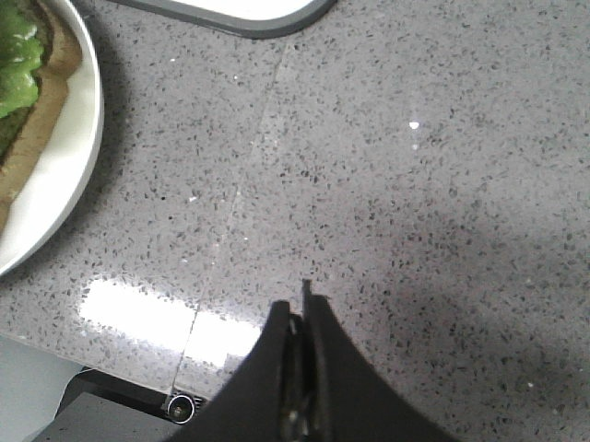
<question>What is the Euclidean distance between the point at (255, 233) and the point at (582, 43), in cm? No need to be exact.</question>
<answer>roughly 18 centimeters</answer>
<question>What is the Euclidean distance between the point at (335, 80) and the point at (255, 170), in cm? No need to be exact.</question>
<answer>roughly 6 centimeters</answer>
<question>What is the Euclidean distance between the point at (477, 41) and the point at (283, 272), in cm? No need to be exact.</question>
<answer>roughly 15 centimeters</answer>
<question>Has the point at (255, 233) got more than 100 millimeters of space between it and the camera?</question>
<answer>yes</answer>
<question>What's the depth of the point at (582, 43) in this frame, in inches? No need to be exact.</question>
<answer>The camera is 9 inches from the point at (582, 43).</answer>
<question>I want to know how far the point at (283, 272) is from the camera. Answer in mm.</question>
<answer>Estimated at 210 millimeters.</answer>
